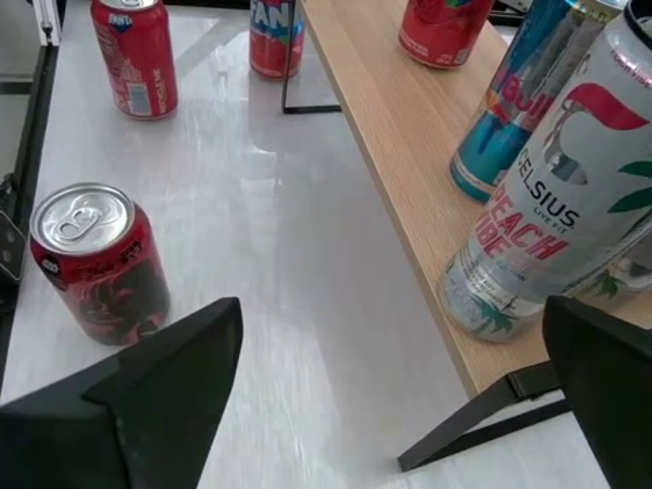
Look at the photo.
* **true distance the spot at pixel (x=389, y=156) to the spot at pixel (x=617, y=321):** 9.2 in
* **the spot at pixel (x=522, y=375) camera range:** 7.2 in
* **the spot at pixel (x=389, y=156) camera range:** 12.0 in
* **straight-line distance the spot at pixel (x=564, y=178) to the spot at pixel (x=41, y=363):** 14.3 in
* **foreground pick, the spot at pixel (x=41, y=363) vs the spot at pixel (x=219, y=197):** the spot at pixel (x=41, y=363)
* **the spot at pixel (x=398, y=71)–the spot at pixel (x=219, y=197) distance:** 8.3 in
* **sensor-to-spot at pixel (x=398, y=71) distance:** 14.4 in
